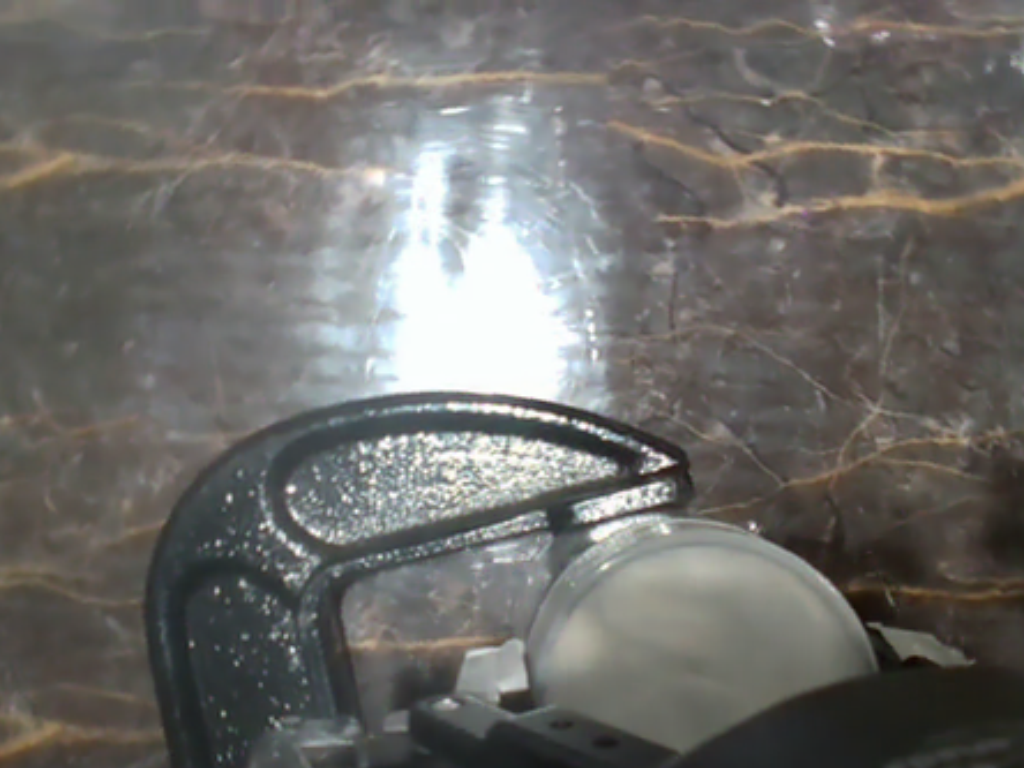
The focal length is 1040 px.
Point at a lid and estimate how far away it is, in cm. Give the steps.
Pixel: (695, 628)
Edge pixels: (536, 689), (814, 571)
Size in pixels = √((814 − 536)² + (689 − 571)²) = 302 px
True size ≈ 5.9 cm
Distance from the camera = focal length × true size / size in pixels = 1040 × 5.9 / 302 = 20.3 cm
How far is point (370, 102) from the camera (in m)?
0.274
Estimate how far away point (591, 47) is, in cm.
27.4
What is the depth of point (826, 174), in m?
0.273
